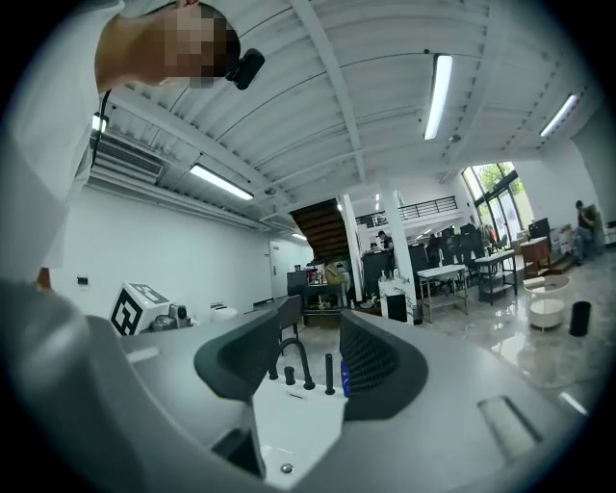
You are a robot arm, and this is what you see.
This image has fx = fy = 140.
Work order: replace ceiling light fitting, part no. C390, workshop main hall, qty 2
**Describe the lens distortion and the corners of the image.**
strong fisheye curve, dark corners

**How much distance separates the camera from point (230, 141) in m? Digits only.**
1.64

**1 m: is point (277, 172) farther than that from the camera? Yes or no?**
Yes.

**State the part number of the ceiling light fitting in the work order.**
The part number of the ceiling light fitting is C390.

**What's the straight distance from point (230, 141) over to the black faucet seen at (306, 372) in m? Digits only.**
2.52

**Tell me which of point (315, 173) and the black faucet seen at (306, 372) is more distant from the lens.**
point (315, 173)

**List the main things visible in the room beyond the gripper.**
There are work tables, a staircase, a white cube with a black pattern, a small round white cart or stool, ceiling lights, a tall window and some people.

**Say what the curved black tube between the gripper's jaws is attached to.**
a white panel or board

